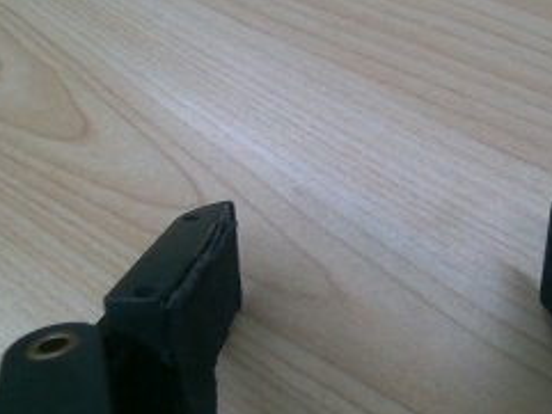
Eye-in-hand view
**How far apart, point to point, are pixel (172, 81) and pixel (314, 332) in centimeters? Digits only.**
8.1

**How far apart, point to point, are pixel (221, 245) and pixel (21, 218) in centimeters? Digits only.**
7.0

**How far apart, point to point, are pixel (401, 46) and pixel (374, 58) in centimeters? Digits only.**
0.9

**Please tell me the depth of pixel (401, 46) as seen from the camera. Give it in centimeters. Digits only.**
14.1

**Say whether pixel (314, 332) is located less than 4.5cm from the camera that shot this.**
No.

